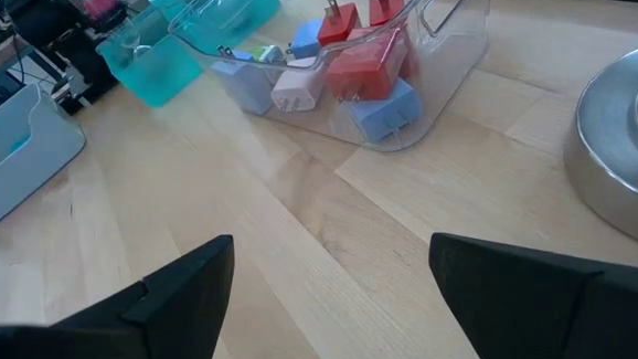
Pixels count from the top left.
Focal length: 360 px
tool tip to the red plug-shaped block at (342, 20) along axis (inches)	9
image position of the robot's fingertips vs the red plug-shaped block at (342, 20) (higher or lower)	lower
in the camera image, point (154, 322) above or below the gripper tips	below
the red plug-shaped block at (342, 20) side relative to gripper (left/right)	right
